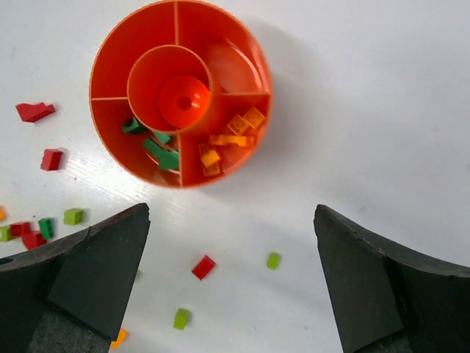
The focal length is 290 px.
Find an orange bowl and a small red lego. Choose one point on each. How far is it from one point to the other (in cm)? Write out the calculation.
Orange bowl: at (180, 66), depth ~ 24.1 cm
Small red lego: at (206, 265), depth ~ 32.9 cm
Difference in the image plane ~ 19.3 cm
Depth difference = 32.9 - 24.1 = 8.8 cm
Straight-line distance = sqrt(difference in the image plane**2 + depth difference**2) = sqrt(19.3**2 + 8.8**2) = 21.2 cm
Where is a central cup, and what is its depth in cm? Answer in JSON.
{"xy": [170, 82], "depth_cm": 26.0}
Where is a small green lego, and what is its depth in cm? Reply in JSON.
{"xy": [72, 216], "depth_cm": 32.7}
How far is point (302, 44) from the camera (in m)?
0.31
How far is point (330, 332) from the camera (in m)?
0.33
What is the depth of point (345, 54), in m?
0.31
